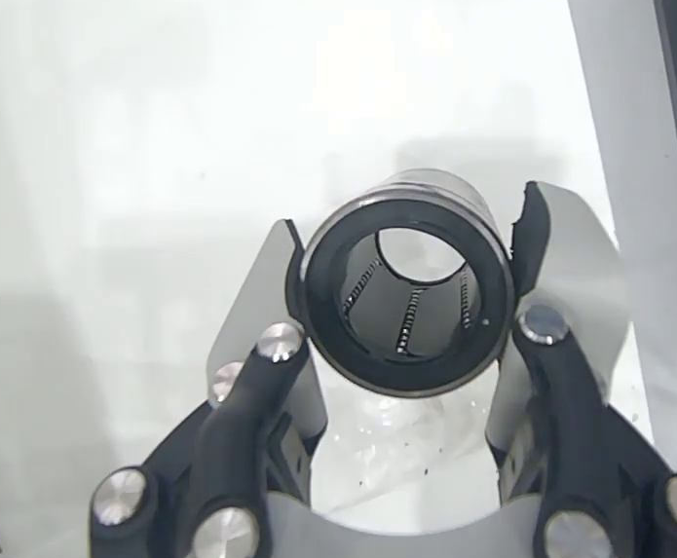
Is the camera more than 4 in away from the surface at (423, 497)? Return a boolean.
true

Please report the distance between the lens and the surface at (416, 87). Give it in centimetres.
Seen from the camera, the surface at (416, 87) lies at a depth of 18.0 cm.

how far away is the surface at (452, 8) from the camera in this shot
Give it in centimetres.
From the lens, the surface at (452, 8) is about 16.7 cm away.

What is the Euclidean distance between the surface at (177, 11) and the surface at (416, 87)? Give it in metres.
The 3D distance between the surface at (177, 11) and the surface at (416, 87) comes to 0.106 m.

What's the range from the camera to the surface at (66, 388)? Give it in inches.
The distance between the lens and the surface at (66, 388) is 10.4 in.

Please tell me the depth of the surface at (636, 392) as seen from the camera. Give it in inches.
The camera is separated from the surface at (636, 392) by 7.8 in.

